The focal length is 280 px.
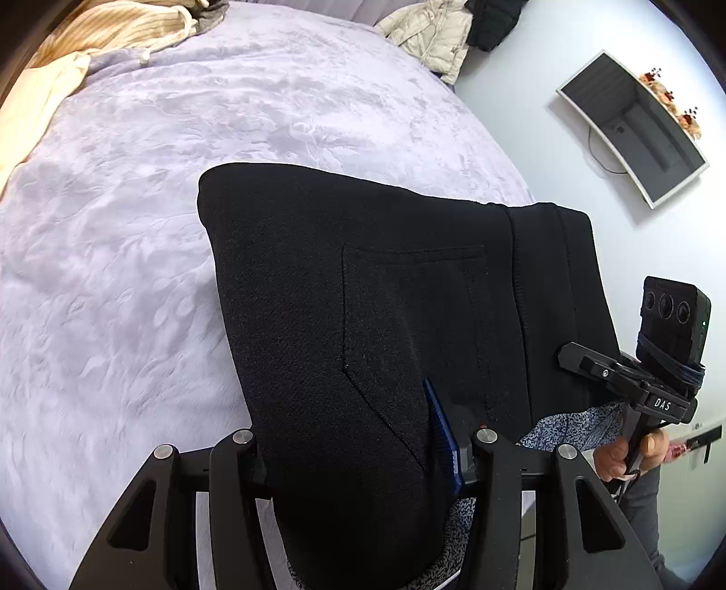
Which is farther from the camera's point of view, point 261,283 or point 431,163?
point 431,163

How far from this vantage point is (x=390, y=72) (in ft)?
1.923

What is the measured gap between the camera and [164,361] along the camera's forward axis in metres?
0.154

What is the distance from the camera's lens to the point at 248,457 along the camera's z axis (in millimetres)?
69

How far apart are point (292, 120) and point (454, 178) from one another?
11.19 inches

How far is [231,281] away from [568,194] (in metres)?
1.544

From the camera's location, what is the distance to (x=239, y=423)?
161 millimetres

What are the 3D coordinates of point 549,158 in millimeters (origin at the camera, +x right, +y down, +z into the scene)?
(977, -801, 1083)

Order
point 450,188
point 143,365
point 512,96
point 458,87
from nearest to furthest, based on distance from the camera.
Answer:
point 143,365 → point 450,188 → point 512,96 → point 458,87

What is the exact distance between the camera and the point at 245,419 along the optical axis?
0.164 meters

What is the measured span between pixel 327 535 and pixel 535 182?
5.397ft

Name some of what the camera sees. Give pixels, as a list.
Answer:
- lilac bed cover [114,295]

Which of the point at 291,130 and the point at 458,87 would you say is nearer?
the point at 291,130

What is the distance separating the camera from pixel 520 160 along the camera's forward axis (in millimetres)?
1229

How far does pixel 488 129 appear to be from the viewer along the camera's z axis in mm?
1335

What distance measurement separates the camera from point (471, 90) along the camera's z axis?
4.356 ft

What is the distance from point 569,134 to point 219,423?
5.569 ft

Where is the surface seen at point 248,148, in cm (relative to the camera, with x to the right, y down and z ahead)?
(-13.6, -19.1, 27.1)
